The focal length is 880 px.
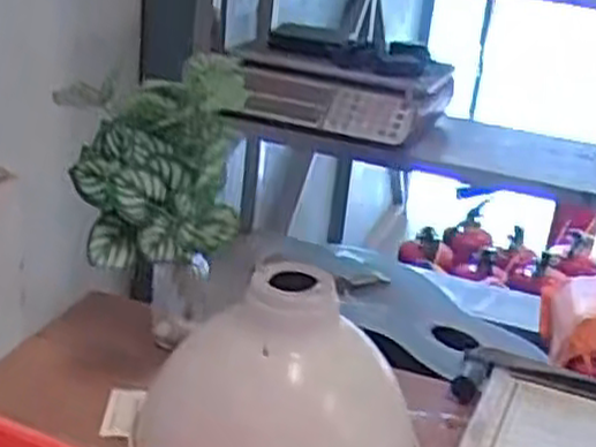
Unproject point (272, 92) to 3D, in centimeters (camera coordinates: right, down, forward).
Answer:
(-3.9, -20.3, 137.4)

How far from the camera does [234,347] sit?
0.783m

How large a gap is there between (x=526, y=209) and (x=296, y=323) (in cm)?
157.3

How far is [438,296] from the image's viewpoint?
1491 millimetres

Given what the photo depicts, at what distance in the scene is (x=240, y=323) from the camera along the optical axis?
78.2cm

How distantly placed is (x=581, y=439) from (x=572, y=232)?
151.7 centimetres

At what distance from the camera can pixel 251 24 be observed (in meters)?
1.692

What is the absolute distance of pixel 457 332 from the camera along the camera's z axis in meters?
1.350

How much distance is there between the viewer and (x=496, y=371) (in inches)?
37.90

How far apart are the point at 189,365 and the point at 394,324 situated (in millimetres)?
577

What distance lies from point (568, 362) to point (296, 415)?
62.0cm

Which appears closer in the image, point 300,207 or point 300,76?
point 300,76

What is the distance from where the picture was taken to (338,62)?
1.389 meters

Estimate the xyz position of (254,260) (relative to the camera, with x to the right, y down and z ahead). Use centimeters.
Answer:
(-7.1, 6.1, 143.6)

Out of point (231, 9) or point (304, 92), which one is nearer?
point (304, 92)

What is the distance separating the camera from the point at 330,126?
1.350 metres

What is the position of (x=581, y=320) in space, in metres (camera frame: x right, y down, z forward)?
(0.438, 0.150, 1.344)

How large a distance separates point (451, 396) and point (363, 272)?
0.512m

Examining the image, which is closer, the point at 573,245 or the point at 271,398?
the point at 271,398

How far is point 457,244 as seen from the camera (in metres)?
2.324

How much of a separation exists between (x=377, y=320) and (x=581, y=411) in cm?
42.5

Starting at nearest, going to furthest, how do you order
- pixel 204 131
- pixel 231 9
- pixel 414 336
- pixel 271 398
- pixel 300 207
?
pixel 271 398 → pixel 204 131 → pixel 414 336 → pixel 231 9 → pixel 300 207

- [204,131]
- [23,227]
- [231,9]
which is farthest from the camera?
[231,9]
